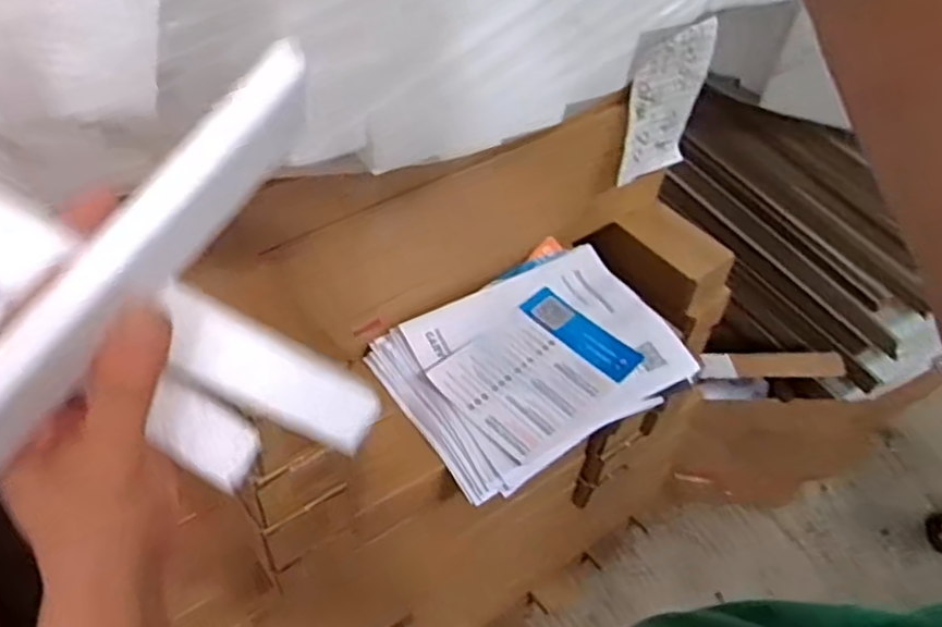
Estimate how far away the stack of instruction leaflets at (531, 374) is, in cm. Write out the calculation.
Endpoints: (419, 431), (640, 298)
Real size ≈ 29.3 cm
Size in the image = √((640 - 419)² + (431 - 298)²) = 258 px
Focal length ≈ 750 px
Distance from the camera = focal length × real size / size in the image = 750 × 29.3 / 258 = 85.2 cm
